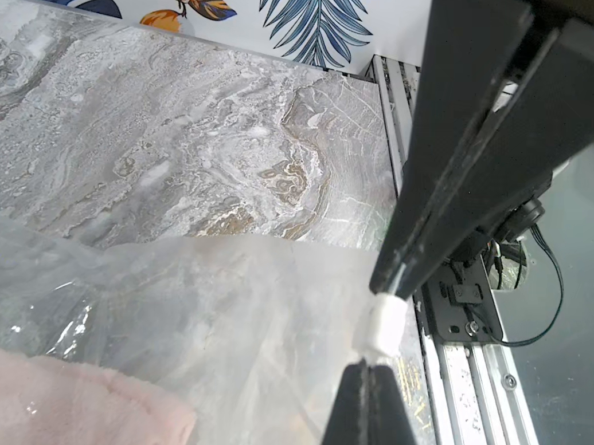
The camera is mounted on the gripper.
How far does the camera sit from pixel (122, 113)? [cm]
That's 40.6 centimeters.
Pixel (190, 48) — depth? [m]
The depth is 0.474 meters.
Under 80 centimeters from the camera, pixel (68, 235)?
yes
